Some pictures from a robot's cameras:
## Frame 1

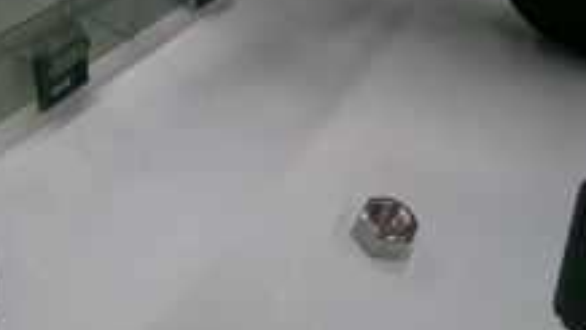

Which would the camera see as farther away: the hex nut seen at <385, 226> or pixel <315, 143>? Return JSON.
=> {"value": "pixel <315, 143>"}
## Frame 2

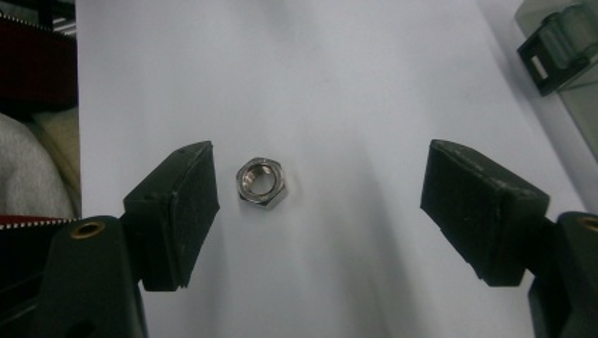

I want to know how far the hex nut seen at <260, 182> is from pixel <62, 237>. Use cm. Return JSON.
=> {"value_cm": 8.6}
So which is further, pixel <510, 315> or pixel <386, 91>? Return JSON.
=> {"value": "pixel <386, 91>"}
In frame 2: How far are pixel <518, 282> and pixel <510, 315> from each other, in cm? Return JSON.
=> {"value_cm": 6.3}
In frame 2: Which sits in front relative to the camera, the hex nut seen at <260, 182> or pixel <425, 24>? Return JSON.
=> {"value": "hex nut seen at <260, 182>"}
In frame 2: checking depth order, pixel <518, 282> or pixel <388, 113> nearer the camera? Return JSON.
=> {"value": "pixel <518, 282>"}
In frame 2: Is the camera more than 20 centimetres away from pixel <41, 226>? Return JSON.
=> {"value": false}
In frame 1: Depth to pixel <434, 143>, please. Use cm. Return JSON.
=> {"value_cm": 28.8}
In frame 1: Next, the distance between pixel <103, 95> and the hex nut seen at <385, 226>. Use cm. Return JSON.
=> {"value_cm": 13.1}
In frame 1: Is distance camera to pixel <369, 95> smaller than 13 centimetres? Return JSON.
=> {"value": false}
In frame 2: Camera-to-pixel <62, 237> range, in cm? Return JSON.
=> {"value_cm": 6.6}
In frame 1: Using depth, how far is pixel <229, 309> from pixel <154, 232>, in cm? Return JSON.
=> {"value_cm": 4.0}
